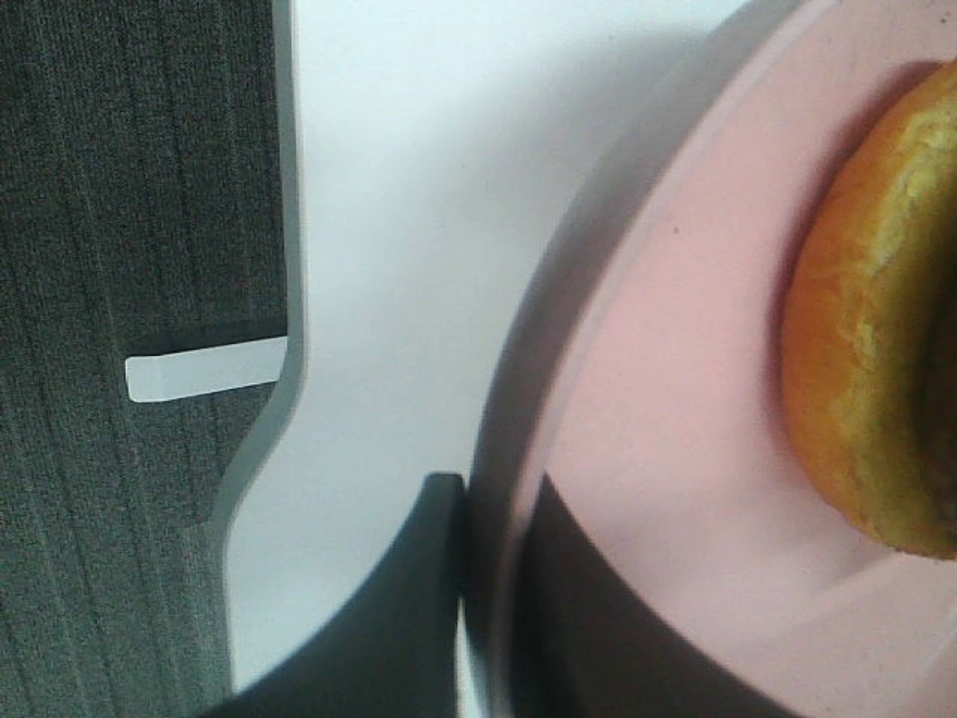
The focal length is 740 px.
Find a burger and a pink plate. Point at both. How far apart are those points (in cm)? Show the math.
Burger: pixel (877, 374), depth: about 13.0 cm
Pink plate: pixel (660, 389), depth: about 13.0 cm
Gap in the image plane: about 3.7 cm
Depth gap = 13.0 - 13.0 = 0.0 cm
Total distance = sqrt(gap in the image plane^2 + depth gap^2) = sqrt(3.7^2 + 0.0^2) = 3.7 cm
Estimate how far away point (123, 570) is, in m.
1.02
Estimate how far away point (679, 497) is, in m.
0.14
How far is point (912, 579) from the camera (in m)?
0.17
